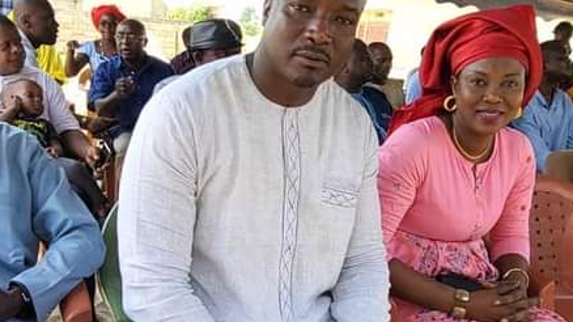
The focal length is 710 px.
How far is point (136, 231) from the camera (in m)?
1.188
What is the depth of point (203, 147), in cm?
122.2
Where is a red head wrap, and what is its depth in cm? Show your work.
Location: (471, 50)
Edge pixels: (390, 123), (535, 18)
Size in pixels = √((535 - 390)² + (123 - 18)²) = 179 px
Real size ≈ 39.1 cm
Distance = focal length · real size / size in pixels = 710 · 39.1 / 179 = 155.1 cm
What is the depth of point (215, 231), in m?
1.253
